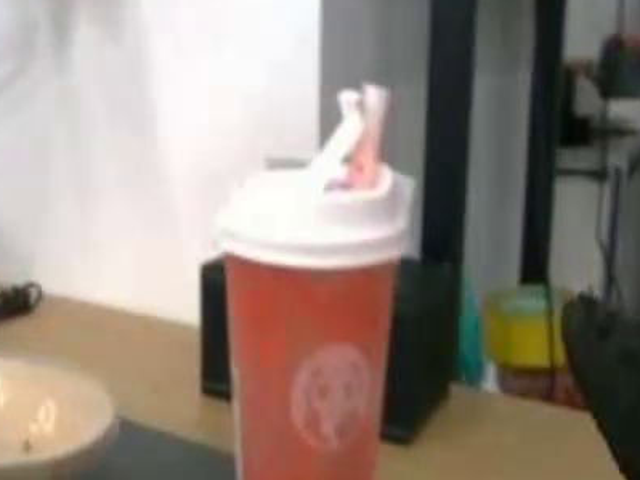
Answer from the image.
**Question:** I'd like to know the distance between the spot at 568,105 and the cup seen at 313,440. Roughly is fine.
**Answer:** around 1750 mm

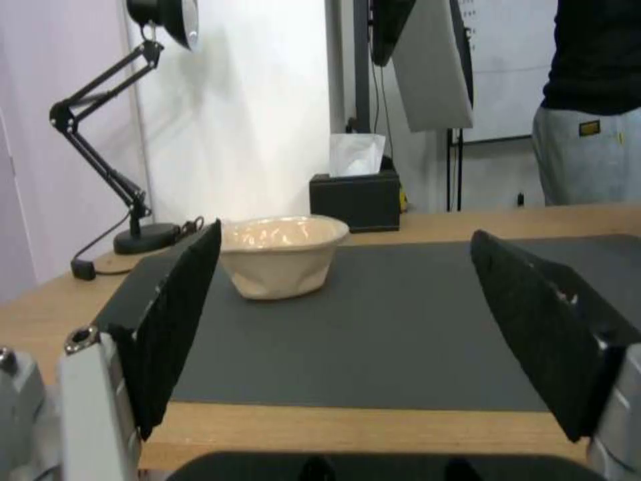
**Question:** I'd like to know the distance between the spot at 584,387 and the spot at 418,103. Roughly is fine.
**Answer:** around 2014 mm

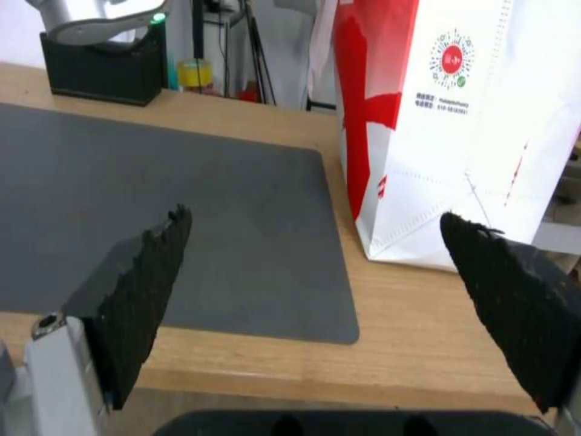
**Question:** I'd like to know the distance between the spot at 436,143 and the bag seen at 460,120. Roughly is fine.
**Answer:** around 30 mm

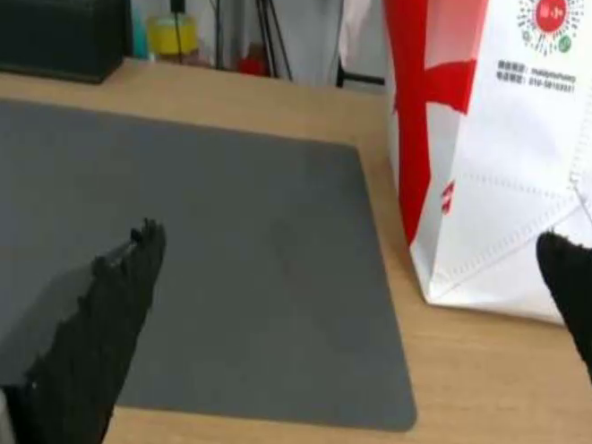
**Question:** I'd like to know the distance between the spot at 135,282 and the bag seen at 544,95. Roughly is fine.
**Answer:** around 329 mm

